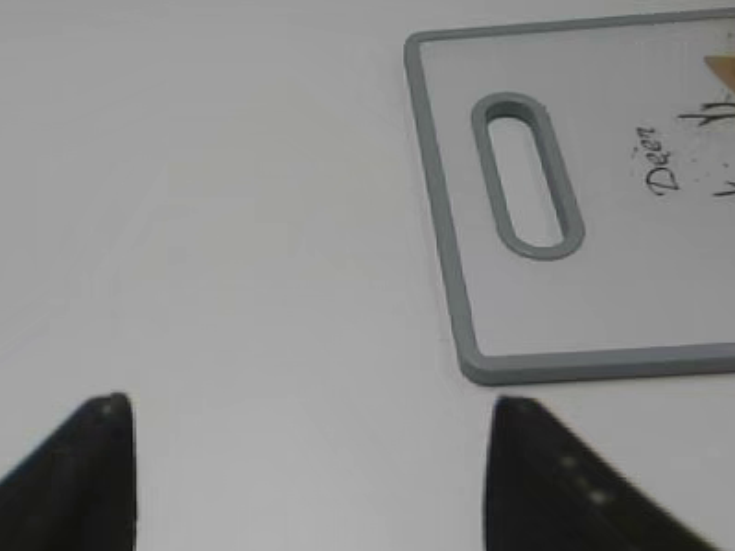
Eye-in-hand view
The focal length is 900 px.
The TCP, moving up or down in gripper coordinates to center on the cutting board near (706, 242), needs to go 8.1 centimetres down.
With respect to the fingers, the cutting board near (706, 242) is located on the right.
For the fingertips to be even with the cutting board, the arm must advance 28.5 centimetres.
